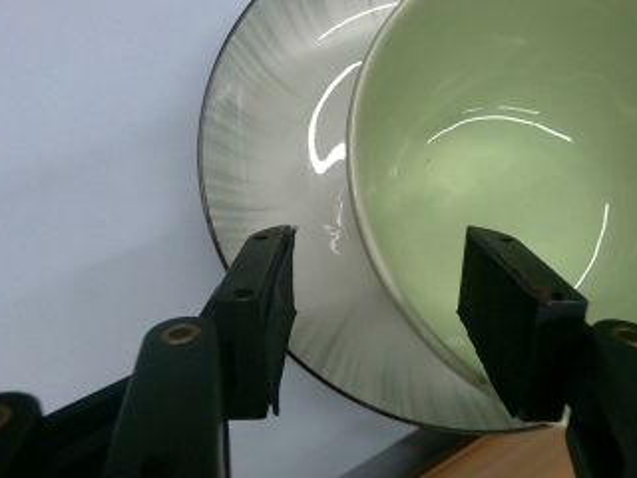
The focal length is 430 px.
The pale green bowl near <530, 150> is at a depth of 16.8 centimetres.
The grey ribbed plate near <273, 150> is at a depth of 16.0 centimetres.
Point <178, 136> is at a depth of 17.0 centimetres.
Point <468, 449> is at a depth of 14.8 centimetres.
Point <421, 30> is at a depth of 12.0 centimetres.
